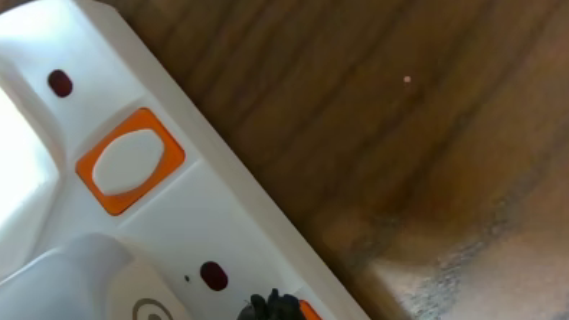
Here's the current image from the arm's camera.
Prompt: Which is the far one, the spot at <118, 296> or the spot at <434, 196>?
Response: the spot at <434, 196>

Prompt: What is the distance between the spot at <555, 123> and the spot at <221, 126>, measured point to point?
Response: ~2.9 in

Prompt: In this picture, how far from the camera is the spot at <347, 176>?
Response: ~4.5 in

Prompt: What's the spatial distance between the spot at <368, 22> and the spot at <281, 229>?
Response: ~2.0 in

